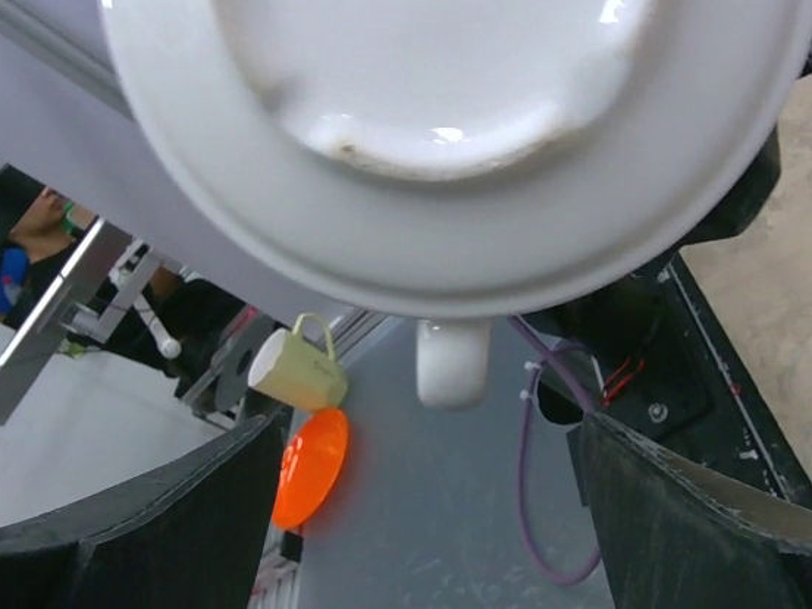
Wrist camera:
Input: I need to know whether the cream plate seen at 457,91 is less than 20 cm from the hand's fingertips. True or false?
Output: true
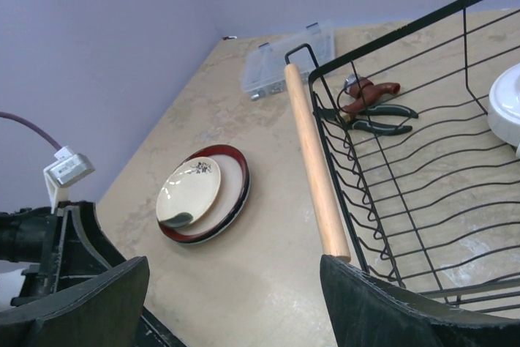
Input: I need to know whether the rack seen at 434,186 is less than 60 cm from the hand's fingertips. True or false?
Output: true
